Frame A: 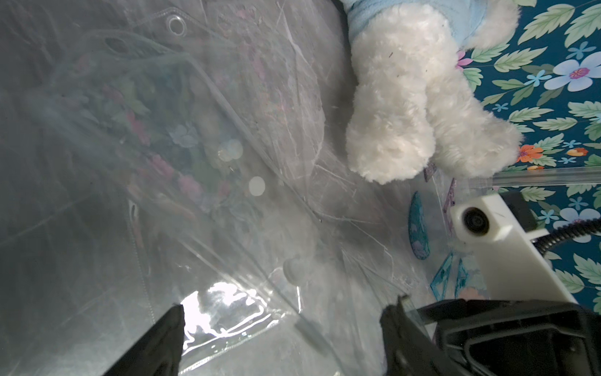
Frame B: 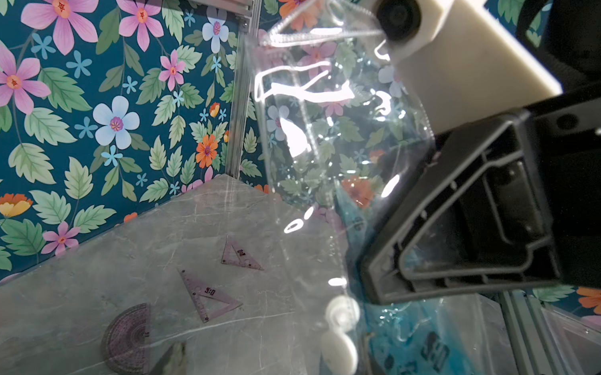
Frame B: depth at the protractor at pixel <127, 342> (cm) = 32.1
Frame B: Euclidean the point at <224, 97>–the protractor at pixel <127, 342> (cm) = 56.0
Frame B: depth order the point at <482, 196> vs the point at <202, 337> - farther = point at <202, 337>
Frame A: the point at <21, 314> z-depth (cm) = 9.6
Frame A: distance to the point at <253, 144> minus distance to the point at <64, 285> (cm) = 7.1
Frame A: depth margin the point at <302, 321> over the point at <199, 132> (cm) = 5.6
